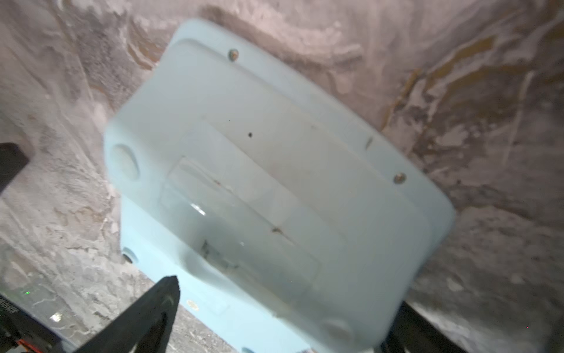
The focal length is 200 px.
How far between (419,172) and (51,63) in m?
0.192

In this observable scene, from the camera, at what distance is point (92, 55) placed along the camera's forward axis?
102 mm

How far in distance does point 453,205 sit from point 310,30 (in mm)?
81

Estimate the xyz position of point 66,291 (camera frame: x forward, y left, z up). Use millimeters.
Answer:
(206, 213, -114)

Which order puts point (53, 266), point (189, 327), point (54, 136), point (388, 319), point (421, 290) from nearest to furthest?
point (388, 319)
point (421, 290)
point (54, 136)
point (189, 327)
point (53, 266)

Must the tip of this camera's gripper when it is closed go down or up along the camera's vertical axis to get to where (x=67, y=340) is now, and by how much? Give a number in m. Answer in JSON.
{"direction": "down", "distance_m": 0.150}

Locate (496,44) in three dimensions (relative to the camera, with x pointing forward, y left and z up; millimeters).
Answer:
(58, -67, 36)

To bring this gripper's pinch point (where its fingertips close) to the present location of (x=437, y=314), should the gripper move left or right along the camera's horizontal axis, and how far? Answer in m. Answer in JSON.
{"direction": "right", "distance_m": 0.077}

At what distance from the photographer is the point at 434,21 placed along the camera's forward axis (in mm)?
61

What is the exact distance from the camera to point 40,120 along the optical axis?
131mm

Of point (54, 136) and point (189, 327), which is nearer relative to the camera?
point (54, 136)

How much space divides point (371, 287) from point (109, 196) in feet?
0.526

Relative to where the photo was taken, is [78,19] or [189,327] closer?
[78,19]

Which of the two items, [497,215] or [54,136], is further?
[54,136]

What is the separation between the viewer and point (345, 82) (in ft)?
0.239

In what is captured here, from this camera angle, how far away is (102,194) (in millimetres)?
136

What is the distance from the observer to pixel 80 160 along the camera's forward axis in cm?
13.2

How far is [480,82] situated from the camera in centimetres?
6.2

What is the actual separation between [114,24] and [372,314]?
0.153m

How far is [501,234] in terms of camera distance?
73 mm

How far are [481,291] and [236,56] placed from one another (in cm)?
13.1

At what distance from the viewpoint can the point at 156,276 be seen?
0.396ft

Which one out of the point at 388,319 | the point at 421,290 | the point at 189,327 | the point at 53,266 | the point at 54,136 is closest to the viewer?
the point at 388,319

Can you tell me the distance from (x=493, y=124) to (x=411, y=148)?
0.076 ft

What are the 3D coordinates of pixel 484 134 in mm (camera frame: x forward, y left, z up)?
(66, -71, 12)

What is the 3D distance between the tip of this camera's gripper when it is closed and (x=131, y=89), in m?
0.117

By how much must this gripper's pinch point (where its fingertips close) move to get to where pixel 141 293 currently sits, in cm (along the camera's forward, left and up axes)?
(6.8, 10.7, -4.1)
